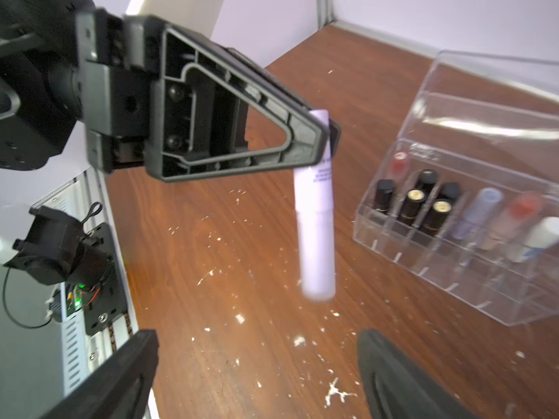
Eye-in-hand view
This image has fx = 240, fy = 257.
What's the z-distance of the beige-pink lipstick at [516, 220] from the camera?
240 mm.
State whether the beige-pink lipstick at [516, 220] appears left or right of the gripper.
Right.
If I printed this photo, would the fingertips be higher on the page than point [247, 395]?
Yes.
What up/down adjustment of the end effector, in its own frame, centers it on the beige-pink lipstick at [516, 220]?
33 mm down.
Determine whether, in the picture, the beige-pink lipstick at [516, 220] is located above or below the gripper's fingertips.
Above.
